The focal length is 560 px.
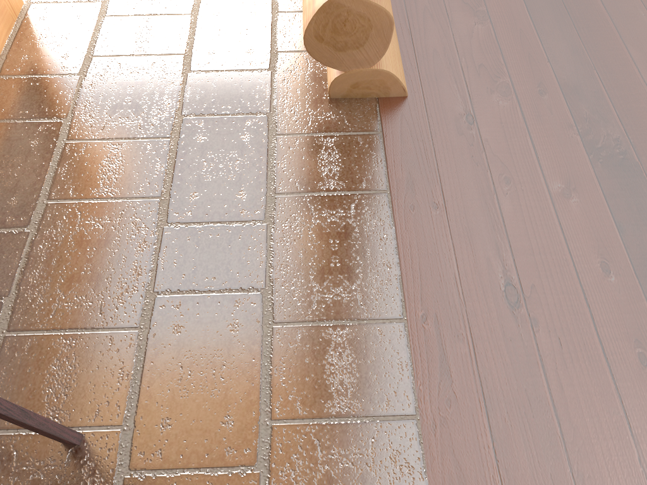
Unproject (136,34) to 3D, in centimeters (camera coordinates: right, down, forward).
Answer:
(-86, -95, 257)

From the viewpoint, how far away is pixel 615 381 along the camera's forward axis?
5.34ft

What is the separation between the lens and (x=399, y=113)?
2.26m

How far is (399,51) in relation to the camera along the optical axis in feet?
8.07

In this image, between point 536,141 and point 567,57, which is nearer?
point 536,141

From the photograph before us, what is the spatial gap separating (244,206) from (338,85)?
2.19ft

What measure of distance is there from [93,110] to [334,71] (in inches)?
39.2

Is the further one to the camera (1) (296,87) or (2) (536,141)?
(1) (296,87)

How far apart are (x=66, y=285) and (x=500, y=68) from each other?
1.93 metres

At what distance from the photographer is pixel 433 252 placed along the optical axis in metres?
1.88

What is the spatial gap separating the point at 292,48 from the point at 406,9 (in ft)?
2.00

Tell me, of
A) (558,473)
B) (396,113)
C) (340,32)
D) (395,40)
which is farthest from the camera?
(395,40)

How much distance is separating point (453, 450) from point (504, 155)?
1.14 metres

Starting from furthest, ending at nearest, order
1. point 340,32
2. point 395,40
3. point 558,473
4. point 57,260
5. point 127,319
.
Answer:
point 395,40, point 340,32, point 57,260, point 127,319, point 558,473

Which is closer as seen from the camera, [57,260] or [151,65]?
[57,260]

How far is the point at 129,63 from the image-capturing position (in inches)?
96.4

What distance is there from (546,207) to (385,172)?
1.93 feet

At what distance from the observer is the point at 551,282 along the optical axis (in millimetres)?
1815

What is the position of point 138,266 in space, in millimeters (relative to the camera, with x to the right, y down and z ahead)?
(-612, 78, 1855)

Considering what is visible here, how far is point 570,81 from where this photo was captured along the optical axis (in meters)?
2.37

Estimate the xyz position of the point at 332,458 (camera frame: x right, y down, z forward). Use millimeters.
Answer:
(25, 581, 1508)

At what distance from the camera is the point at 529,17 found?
2.63 m

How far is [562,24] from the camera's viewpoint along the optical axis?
2601mm
